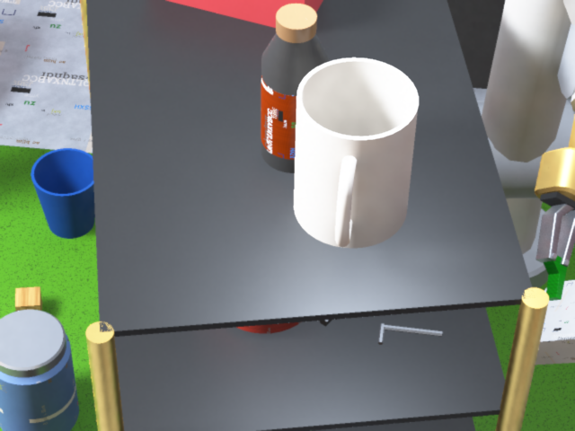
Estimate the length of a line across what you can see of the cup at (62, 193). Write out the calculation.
Actual size ~ 9.9 cm
Opposite edges: (61, 149), (65, 238)
Size in pixels = sqrt((65 - 61)**2 + (238 - 149)**2) = 89 px
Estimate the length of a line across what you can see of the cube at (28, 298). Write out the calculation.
Actual size ~ 2.7 cm
Opposite edges: (15, 299), (41, 298)
Size in pixels = sqrt((41 - 15)**2 + (299 - 298)**2) = 26 px
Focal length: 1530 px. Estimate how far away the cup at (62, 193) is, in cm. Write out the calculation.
Distance from the camera = focal length * actual size / size in pixels = 1530 * 9.9 / 89 = 170.2 cm
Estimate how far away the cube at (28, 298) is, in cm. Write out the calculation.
Distance from the camera = focal length * actual size / size in pixels = 1530 * 2.7 / 26 = 158.9 cm
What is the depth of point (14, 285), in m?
1.660
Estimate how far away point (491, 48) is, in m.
3.141
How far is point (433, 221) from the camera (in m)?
1.168
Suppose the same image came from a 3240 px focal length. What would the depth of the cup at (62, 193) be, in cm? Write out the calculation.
Distance from the camera = focal length * actual size / size in pixels = 3240 * 9.9 / 89 = 360.4 cm
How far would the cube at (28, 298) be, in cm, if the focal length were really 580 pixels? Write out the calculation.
Distance from the camera = focal length * actual size / size in pixels = 580 * 2.7 / 26 = 60.2 cm
